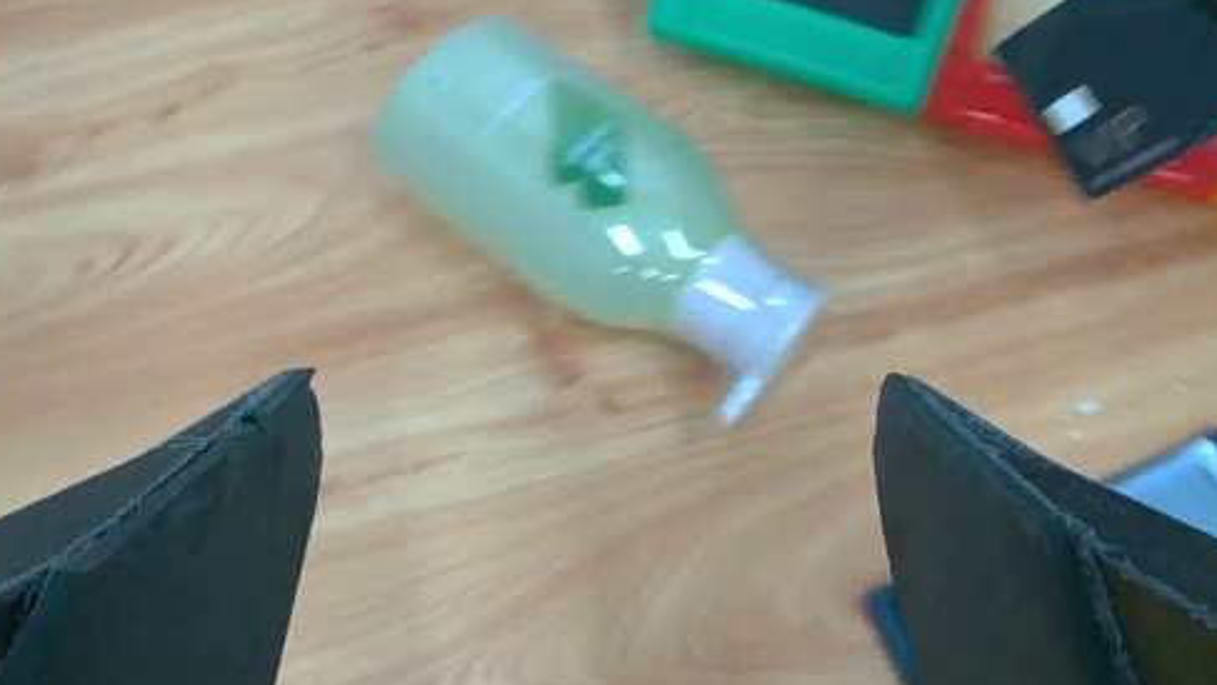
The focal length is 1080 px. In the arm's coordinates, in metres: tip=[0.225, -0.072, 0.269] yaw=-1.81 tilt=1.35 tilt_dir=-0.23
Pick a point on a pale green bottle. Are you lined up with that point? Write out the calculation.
Pale green bottle: pixel (576, 186)
Going straight down, the gripper lands at: (624, 642)
Gap right in the picture ≈ -0.017 m
Gap up in the picture ≈ 0.149 m
Picture right, in the arm's axes = (cos(yaw), sin(yaw)) = (cos(-1.81), sin(-1.81)) = (-0.237, -0.972)
Picture up, in the arm's axes = (-sin(yaw), cos(yaw)) = (0.972, -0.237)
Move = gap right × picture right + gap up × picture up = -0.017 × (-0.237, -0.972) + 0.149 × (0.972, -0.237) = (0.149, -0.019) m
New position = tip + move = (0.225, -0.072) + (0.149, -0.019) = (0.374, -0.091) m
Distance to move = √(0.149² + (-0.019)²) = 0.150 m
Lined up (within 0.02 m)? 0.150 ≥ 0.02, so no
